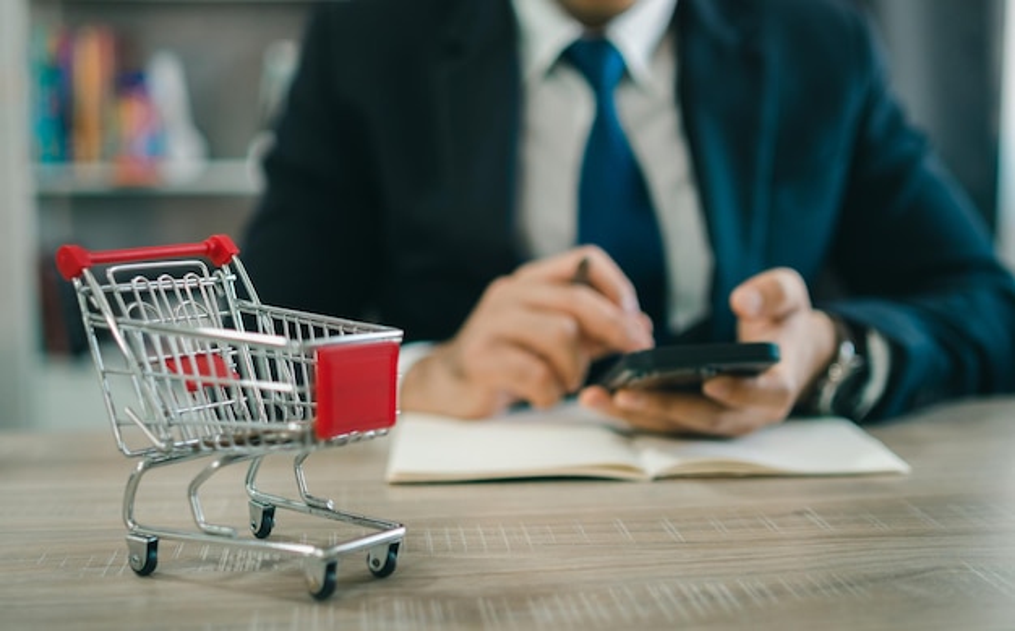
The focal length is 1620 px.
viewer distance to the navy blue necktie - 1187 millimeters.
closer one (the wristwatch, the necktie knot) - The wristwatch.
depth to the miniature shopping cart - 668 millimeters.
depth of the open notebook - 889 millimeters.
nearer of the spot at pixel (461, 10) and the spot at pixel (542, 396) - The spot at pixel (542, 396).
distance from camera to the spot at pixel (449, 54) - 1212 millimeters.
